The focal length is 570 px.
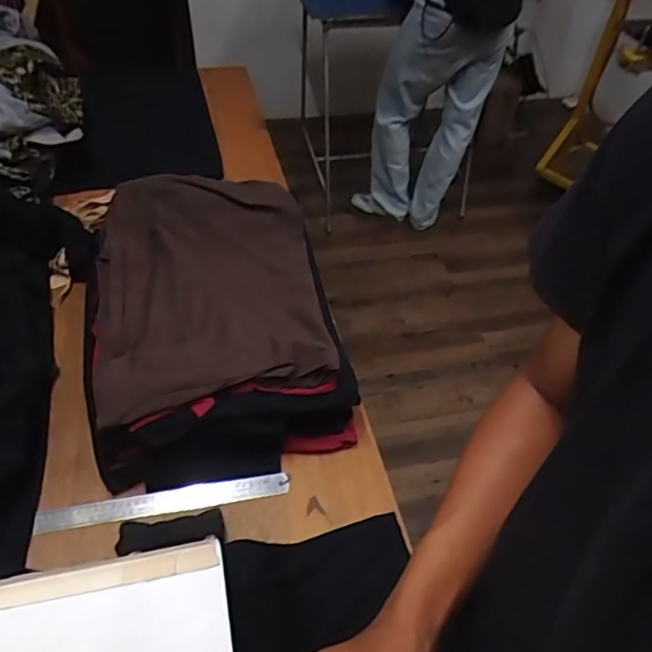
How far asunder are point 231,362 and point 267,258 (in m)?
0.293

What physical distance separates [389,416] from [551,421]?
4.363 feet

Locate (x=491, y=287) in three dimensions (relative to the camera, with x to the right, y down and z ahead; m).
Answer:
(0.642, -0.149, 2.215)

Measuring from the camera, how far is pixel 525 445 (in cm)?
44.7

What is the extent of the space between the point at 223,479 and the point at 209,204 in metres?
0.472

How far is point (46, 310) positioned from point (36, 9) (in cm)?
172.4

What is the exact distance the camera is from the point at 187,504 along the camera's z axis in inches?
29.65

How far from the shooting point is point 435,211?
95.83 inches

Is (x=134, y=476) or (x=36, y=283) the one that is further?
(x=36, y=283)

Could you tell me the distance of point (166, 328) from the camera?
2.718ft

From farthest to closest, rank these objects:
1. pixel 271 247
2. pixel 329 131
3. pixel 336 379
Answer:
pixel 329 131 > pixel 271 247 > pixel 336 379

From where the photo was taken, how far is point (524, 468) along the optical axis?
43.8cm

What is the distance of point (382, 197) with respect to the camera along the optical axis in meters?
2.458

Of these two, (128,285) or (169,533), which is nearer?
(169,533)

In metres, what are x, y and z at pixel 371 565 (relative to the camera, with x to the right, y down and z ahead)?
(0.057, 0.301, 0.714)

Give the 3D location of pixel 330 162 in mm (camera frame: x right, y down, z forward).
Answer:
(20, -689, 2419)

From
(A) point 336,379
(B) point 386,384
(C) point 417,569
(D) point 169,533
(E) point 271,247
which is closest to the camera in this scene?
(C) point 417,569

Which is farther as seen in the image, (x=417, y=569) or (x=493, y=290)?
(x=493, y=290)

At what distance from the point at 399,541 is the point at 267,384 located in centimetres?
26.3

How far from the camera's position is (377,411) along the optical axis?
1.770 meters

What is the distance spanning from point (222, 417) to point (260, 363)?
84mm

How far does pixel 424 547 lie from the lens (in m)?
0.415

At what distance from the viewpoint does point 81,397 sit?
0.863 meters
